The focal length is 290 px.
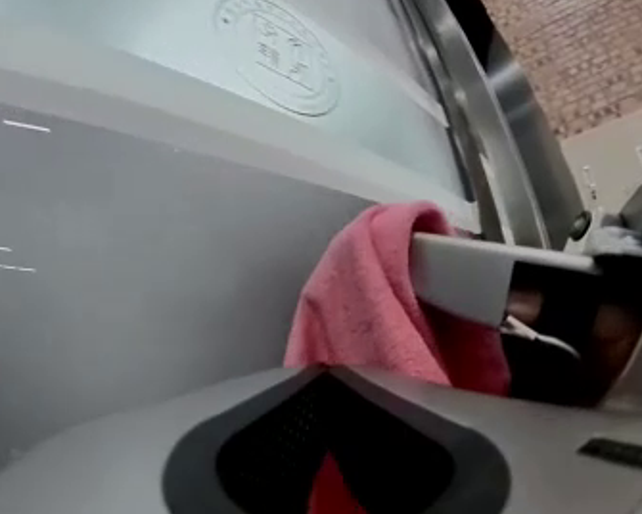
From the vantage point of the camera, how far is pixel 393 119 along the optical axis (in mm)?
300

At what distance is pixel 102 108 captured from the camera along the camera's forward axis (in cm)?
10.0

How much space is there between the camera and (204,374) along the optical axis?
0.117 m

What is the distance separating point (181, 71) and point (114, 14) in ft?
0.173

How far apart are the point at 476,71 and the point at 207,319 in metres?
0.503

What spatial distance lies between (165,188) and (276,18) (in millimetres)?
193

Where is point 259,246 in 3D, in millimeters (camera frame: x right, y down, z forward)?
(-32, -5, 150)

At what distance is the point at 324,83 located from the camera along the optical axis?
223 mm

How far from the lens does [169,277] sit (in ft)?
0.376

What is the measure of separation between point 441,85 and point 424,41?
4.42 inches

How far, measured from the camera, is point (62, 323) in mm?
83

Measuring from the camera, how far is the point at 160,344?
0.107 m

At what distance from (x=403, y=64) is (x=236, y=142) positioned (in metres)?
0.373

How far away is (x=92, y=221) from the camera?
0.095 meters

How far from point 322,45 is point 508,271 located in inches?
10.19

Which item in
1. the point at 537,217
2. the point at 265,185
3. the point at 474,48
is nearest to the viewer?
the point at 265,185

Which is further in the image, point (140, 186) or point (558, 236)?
point (558, 236)

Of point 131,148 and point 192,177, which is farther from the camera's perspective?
point 192,177

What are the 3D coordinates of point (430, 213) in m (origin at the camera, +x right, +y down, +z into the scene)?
(0.051, -0.020, 0.130)

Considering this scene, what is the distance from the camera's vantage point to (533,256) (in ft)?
0.326

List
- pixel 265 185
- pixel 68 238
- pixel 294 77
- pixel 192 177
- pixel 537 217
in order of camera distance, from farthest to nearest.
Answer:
pixel 537 217, pixel 294 77, pixel 265 185, pixel 192 177, pixel 68 238

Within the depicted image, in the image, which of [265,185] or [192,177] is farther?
[265,185]

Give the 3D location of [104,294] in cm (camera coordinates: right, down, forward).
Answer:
(-8.3, 1.6, 9.5)
